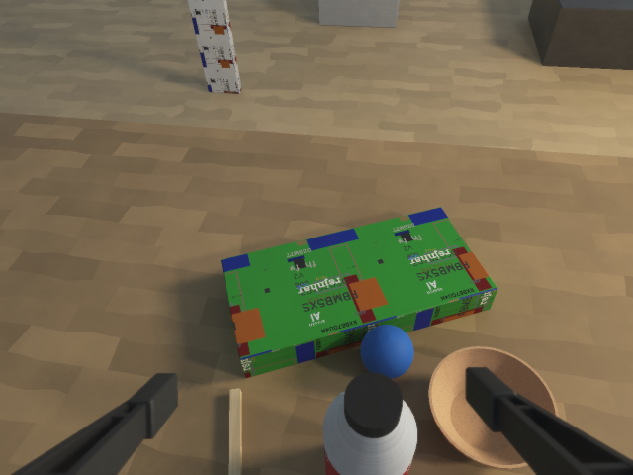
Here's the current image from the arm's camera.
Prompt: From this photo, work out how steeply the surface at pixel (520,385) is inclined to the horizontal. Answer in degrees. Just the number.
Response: 56

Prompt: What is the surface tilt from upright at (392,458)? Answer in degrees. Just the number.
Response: 28

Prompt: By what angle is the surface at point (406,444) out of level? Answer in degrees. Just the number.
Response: 62

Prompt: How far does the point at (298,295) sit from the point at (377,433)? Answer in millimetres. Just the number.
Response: 185

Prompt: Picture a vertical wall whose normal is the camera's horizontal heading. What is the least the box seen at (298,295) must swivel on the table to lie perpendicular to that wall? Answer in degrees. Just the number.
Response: 76

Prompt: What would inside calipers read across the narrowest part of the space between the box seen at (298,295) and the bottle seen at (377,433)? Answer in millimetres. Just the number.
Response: 73

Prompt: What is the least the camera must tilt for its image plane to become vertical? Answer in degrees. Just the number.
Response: 47

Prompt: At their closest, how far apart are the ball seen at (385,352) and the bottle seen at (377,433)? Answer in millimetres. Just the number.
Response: 43

